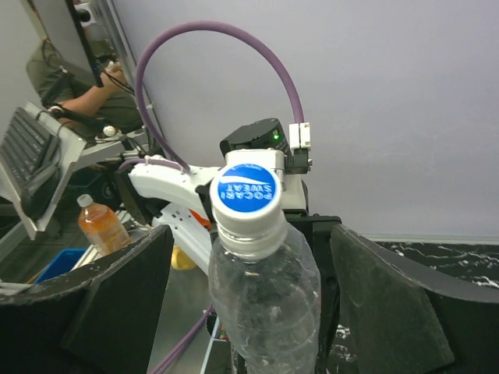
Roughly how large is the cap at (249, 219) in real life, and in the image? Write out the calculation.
True size ≈ 4.2 cm
Edges: (241, 164), (255, 258)
Size in pixels = √((255 − 241)² + (258 − 164)²) = 95 px
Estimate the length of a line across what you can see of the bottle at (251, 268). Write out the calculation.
True size ≈ 5.8 cm
Edges: (209, 268), (316, 268)
Size in pixels = 316 − 209 = 107 px
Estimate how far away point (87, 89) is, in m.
1.19
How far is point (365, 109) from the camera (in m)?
0.63
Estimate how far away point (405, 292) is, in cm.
7.4
